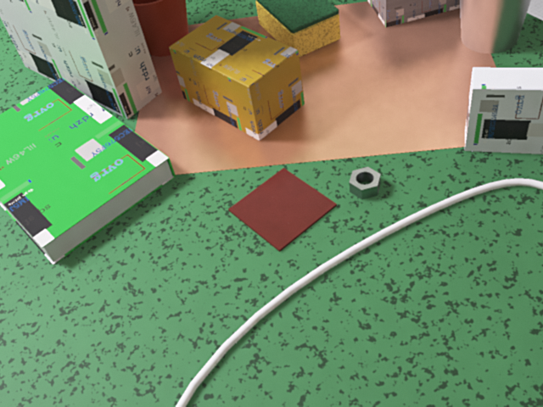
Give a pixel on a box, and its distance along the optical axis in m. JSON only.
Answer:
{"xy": [520, 109], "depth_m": 0.559}

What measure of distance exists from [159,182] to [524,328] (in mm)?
352

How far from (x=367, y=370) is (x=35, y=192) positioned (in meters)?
0.358

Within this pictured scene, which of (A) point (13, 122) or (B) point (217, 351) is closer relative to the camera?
(B) point (217, 351)

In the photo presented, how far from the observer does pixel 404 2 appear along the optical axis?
738 mm

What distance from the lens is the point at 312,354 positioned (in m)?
0.488

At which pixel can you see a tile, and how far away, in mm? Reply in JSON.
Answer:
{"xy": [282, 209], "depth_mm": 587}

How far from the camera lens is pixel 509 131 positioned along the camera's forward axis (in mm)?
579

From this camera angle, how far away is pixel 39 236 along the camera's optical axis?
1.871 feet

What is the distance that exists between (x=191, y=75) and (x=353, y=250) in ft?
0.880

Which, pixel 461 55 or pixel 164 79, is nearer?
pixel 461 55

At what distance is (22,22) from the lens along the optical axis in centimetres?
72.2

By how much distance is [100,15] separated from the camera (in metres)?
0.622

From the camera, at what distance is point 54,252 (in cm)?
57.7

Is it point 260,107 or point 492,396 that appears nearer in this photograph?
point 492,396

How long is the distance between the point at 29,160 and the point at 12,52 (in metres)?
0.274

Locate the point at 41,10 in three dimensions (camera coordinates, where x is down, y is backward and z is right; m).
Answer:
(-0.208, -0.669, -0.247)

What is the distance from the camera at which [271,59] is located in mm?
626

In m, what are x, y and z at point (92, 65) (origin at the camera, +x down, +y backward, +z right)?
(-0.149, -0.676, -0.193)

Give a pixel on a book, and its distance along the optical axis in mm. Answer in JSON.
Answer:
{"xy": [63, 167], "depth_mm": 629}
